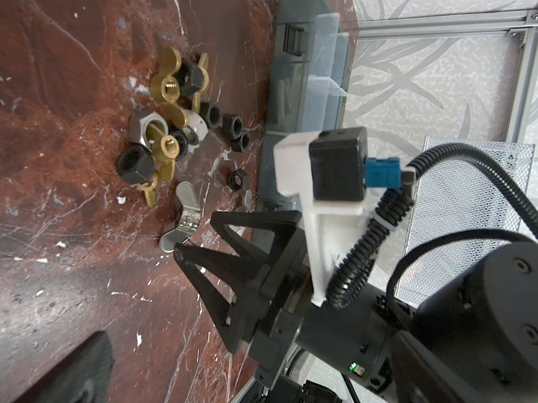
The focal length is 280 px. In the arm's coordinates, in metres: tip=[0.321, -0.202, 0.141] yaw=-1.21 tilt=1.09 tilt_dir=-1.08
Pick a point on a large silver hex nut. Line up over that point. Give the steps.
Large silver hex nut: pixel (147, 116)
Where the gripper would land: (48, 249)
Gap right in the picture ≈ 0.065 m
Gap up in the picture ≈ 0.061 m
Picture right, in the arm's axes = (cos(yaw), sin(yaw)) = (cos(-1.21), sin(-1.21)) = (0.353, -0.936)
Picture up, in the arm's axes = (-sin(yaw), cos(yaw)) = (0.936, 0.353)
Move = gap right × picture right + gap up × picture up = 0.065 × (0.353, -0.936) + 0.061 × (0.936, 0.353) = (0.080, -0.039) m
Goal = tip + move = (0.321, -0.202) + (0.080, -0.039) = (0.401, -0.241) m
Length of the move = √(0.080² + (-0.039)²) = 0.089 m
Lined up already (within 0.02 m)? 0.089 ≥ 0.02, so no
